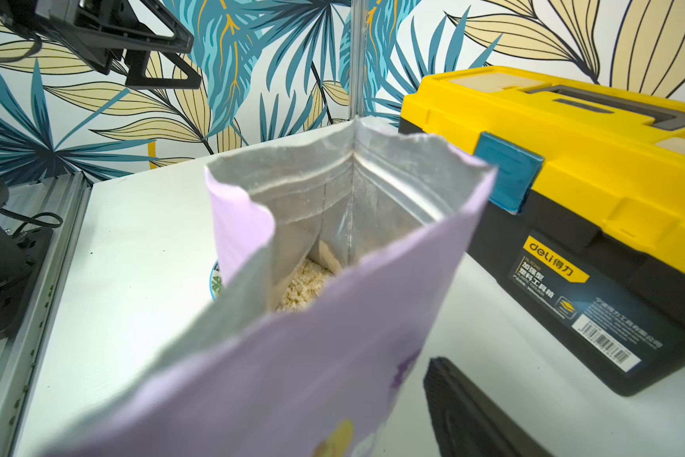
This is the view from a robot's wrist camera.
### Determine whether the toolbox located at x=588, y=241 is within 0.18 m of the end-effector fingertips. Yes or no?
no

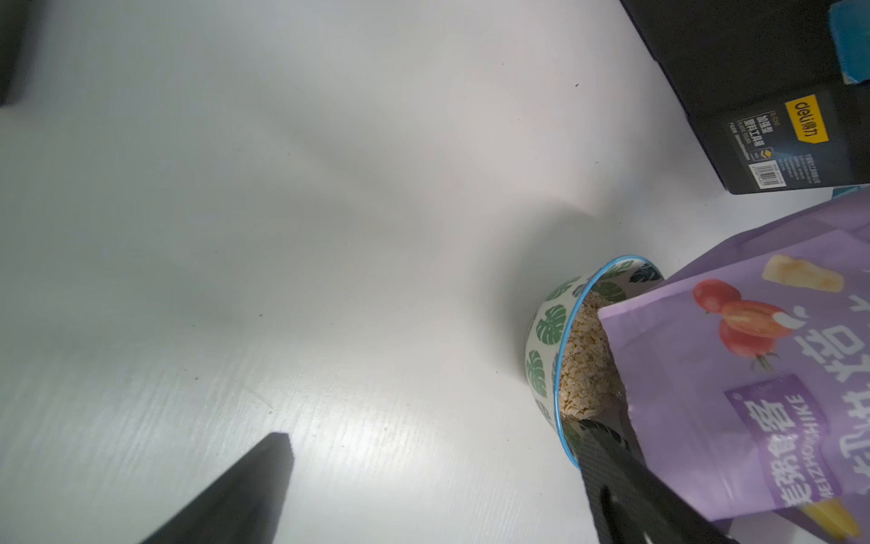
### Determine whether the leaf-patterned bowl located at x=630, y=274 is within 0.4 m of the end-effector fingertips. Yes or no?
yes

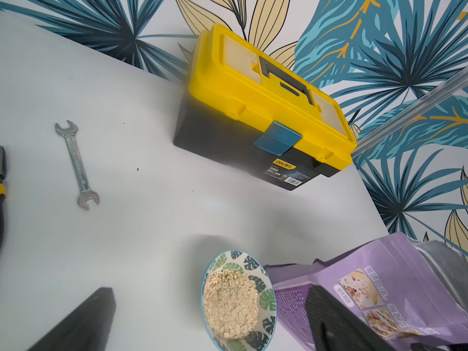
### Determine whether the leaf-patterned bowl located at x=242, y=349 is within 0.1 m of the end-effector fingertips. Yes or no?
no

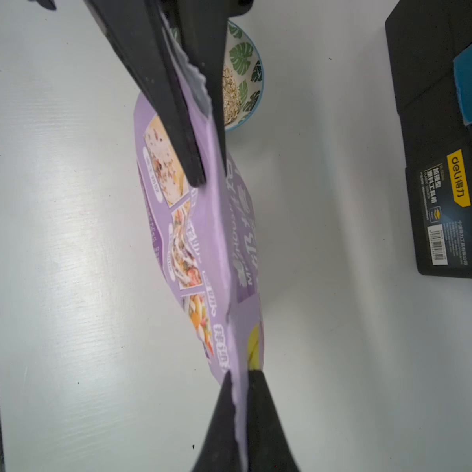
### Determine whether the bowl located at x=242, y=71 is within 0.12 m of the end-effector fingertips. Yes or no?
no

